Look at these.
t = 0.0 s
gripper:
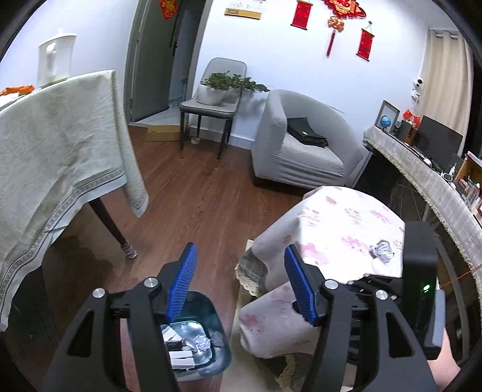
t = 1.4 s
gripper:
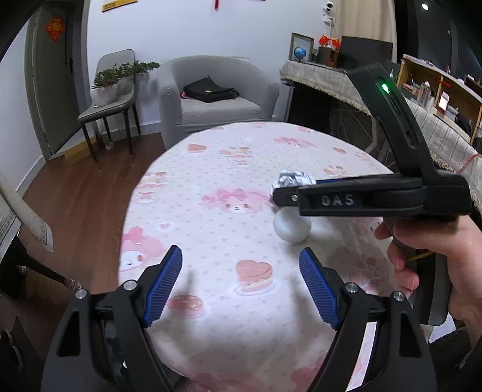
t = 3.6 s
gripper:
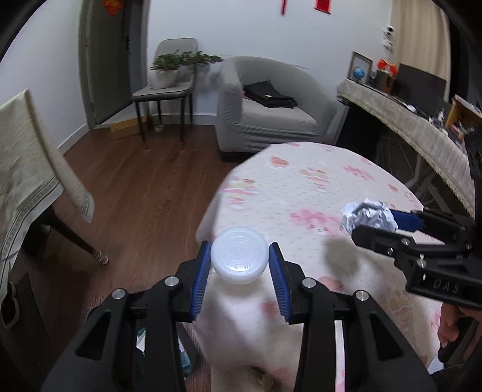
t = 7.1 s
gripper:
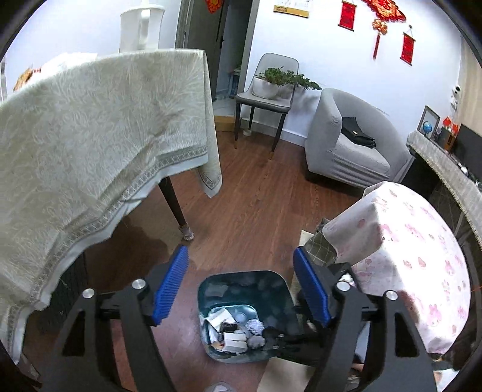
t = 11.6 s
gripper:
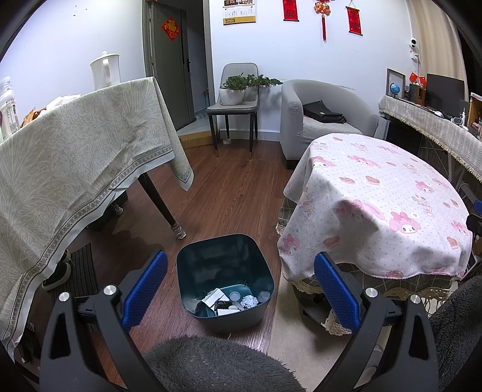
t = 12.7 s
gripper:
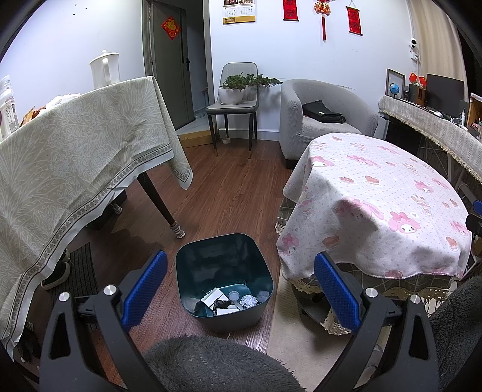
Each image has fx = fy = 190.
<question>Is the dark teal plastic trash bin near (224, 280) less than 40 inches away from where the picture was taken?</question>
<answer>Yep</answer>
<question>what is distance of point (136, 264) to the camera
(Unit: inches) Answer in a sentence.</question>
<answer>It's 29 inches away.</answer>
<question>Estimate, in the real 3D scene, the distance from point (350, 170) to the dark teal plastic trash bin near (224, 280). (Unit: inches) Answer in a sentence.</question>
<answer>I get 22 inches.</answer>
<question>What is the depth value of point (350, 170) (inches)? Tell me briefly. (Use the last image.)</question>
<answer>Somewhere near 12 inches.</answer>
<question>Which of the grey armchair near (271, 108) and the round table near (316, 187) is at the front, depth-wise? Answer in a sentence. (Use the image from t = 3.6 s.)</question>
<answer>The round table is nearer.</answer>
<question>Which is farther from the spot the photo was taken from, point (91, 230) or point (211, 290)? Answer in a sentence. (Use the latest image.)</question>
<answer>It would be point (91, 230).</answer>
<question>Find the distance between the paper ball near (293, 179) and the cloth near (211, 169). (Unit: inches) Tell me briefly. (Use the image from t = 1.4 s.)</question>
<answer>Straight line: 5 inches.</answer>
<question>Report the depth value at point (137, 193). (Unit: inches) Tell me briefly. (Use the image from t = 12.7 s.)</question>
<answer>Close to 47 inches.</answer>
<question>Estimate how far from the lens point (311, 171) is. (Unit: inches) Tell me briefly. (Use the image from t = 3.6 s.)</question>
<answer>12 inches or so.</answer>
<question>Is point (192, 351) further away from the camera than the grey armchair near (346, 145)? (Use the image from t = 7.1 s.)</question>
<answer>Nope</answer>
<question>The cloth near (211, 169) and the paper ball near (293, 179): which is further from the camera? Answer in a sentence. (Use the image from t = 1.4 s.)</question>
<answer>The cloth is the more distant one.</answer>
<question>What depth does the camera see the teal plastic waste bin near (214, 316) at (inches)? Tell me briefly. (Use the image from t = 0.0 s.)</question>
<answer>Around 16 inches.</answer>
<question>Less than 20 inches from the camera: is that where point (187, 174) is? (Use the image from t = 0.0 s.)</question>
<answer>Nope</answer>
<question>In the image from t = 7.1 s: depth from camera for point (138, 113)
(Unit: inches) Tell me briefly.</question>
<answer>Roughly 10 inches from the viewpoint.</answer>
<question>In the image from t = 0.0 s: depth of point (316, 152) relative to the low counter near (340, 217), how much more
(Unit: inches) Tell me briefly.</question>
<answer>Estimated 30 inches.</answer>
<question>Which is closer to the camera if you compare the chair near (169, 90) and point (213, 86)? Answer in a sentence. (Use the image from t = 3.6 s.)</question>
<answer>The chair near (169, 90) sits closer.</answer>
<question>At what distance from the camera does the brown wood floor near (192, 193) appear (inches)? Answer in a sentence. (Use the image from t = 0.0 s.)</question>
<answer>It's about 44 inches away.</answer>
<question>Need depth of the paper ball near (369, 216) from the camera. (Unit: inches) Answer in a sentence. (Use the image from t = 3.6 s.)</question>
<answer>The paper ball near (369, 216) sits about 5 inches away.</answer>
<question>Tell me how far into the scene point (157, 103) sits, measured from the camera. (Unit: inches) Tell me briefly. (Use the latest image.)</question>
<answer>Roughly 19 inches.</answer>
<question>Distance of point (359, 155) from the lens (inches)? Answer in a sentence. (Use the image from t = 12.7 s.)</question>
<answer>I'd say 15 inches.</answer>
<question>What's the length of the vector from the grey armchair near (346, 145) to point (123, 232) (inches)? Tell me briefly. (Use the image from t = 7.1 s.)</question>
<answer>About 54 inches apart.</answer>
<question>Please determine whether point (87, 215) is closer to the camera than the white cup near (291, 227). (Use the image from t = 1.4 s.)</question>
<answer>Nope</answer>
